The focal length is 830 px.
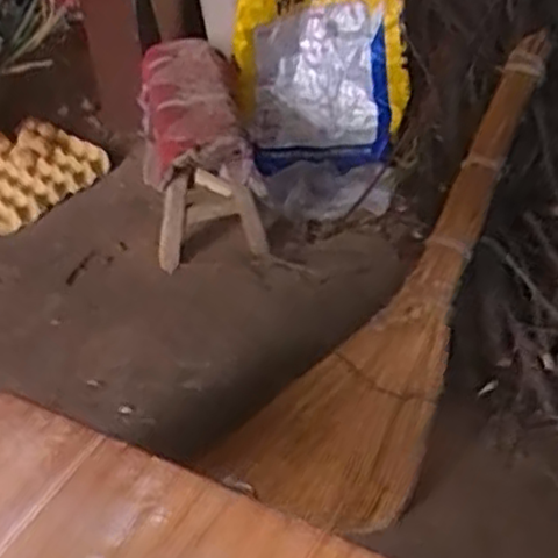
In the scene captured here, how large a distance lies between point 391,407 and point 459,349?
20.9cm

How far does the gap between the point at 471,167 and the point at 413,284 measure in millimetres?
206

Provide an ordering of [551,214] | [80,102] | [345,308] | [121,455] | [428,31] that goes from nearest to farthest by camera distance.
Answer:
1. [121,455]
2. [551,214]
3. [345,308]
4. [428,31]
5. [80,102]

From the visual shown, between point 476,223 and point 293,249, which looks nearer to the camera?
point 476,223

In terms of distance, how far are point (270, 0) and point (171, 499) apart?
1.15 metres

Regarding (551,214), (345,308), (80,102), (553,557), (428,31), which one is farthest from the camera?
(80,102)

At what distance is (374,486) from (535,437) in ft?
0.92

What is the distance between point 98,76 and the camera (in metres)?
1.84

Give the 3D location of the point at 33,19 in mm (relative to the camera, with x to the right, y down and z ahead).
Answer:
(-513, -542, 1707)

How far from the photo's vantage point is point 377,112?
1.62 m

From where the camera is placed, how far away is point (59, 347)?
140.5 centimetres

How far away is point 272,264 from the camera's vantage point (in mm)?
1522

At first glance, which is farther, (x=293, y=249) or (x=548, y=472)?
(x=293, y=249)

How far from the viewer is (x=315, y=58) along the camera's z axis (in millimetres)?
1620

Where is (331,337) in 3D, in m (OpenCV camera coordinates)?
(0.086, 0.095, 1.342)

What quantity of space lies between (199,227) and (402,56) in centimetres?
49.9

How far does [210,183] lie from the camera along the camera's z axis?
5.597 feet

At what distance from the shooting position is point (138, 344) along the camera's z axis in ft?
4.53

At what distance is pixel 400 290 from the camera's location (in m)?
1.18

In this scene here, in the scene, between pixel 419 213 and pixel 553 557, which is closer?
pixel 553 557

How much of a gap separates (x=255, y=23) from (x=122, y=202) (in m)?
0.46

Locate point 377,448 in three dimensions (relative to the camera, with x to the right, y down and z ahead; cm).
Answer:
(13.4, 23.2, 113.7)

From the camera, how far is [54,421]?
24.36 inches
